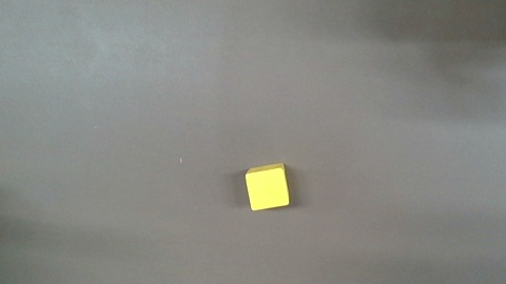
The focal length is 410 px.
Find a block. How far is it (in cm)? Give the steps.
Position in the image: (267, 187)
Opposite edges: (246, 191), (287, 184)
Apparent span = sqrt((287 - 246)^2 + (191 - 184)^2) = 42 px
Actual span: about 5.3 cm
Distance = focal length * actual span / apparent span = 410 * 5.3 / 42 = 51.7 cm
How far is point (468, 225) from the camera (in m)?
0.564
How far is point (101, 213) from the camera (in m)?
0.598
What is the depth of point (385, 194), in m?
0.565
